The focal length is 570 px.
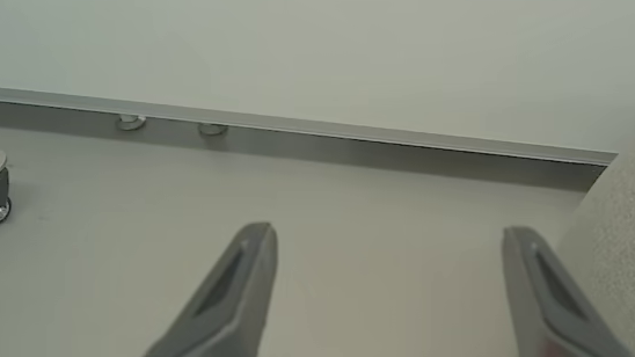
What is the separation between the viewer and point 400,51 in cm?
59.5

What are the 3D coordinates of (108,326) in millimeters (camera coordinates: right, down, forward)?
(-204, 145, 571)

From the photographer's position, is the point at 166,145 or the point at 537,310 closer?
the point at 537,310

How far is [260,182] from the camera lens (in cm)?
71.5

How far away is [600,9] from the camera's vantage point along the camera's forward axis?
523 mm

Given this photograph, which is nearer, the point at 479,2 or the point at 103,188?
the point at 479,2

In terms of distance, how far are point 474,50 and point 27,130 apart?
23.74 inches

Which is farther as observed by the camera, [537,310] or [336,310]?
[336,310]

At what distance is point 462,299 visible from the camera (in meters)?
0.58

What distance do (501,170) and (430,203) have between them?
0.375 ft

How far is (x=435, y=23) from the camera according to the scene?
0.57 metres

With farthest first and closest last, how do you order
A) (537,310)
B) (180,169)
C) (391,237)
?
(180,169) > (391,237) > (537,310)

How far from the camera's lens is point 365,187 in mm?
704

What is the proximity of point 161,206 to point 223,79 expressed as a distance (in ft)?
0.55

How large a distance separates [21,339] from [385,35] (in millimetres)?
466

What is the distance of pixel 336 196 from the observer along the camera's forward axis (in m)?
0.69

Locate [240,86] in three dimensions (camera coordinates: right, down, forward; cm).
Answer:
(-8.7, -10.5, 66.4)

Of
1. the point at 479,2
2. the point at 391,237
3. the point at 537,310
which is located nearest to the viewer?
the point at 537,310

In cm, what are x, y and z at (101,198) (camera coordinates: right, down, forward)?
(-25.6, 2.5, 70.2)

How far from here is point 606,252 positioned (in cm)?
29.9

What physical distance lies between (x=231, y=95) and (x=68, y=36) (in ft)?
0.62

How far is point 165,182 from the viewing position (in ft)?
2.36

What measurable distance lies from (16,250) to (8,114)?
273 mm
